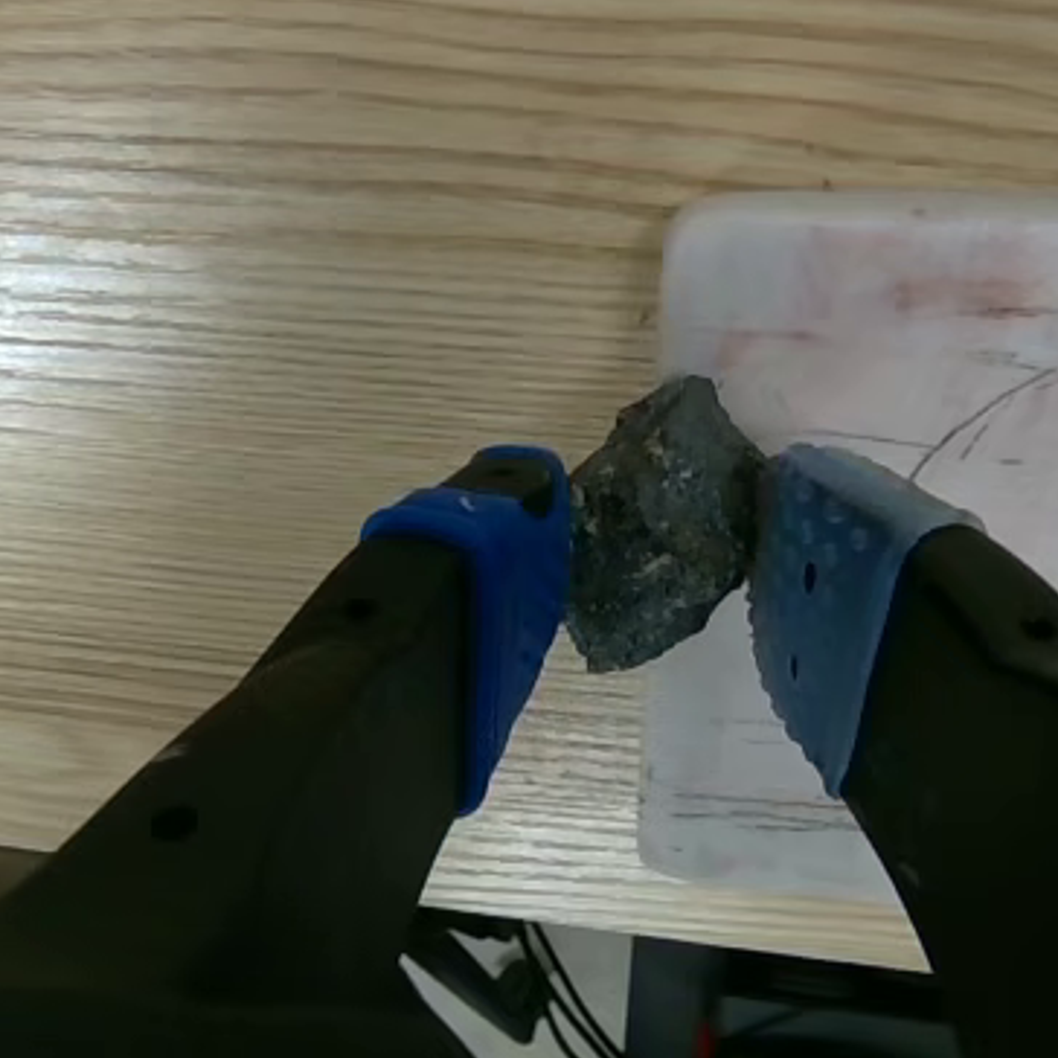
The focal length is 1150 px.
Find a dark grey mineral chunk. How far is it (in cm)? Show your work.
Pixel: (669, 489)
Edge pixels: (574, 521), (755, 529)
Size in pixels = √((755 - 574)² + (529 - 521)²) = 181 px
True size ≈ 2.1 cm
Depth = focal length × true size / size in pixels = 1150 × 2.1 / 181 = 13.3 cm
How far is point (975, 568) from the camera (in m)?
0.10
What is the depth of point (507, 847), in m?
0.18
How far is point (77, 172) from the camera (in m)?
0.13
